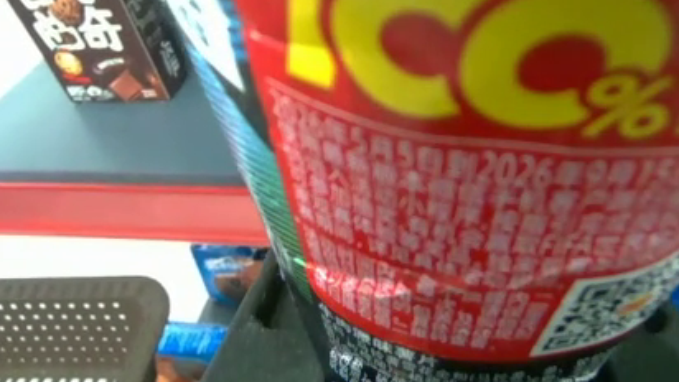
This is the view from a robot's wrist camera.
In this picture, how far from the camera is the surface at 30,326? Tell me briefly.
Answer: Depth: 41.0 cm.
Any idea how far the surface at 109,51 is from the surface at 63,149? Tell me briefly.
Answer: Straight line: 7.6 cm.
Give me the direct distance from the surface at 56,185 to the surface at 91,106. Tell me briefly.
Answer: 7.3 cm
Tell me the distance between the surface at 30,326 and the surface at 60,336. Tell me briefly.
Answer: roughly 2.3 cm
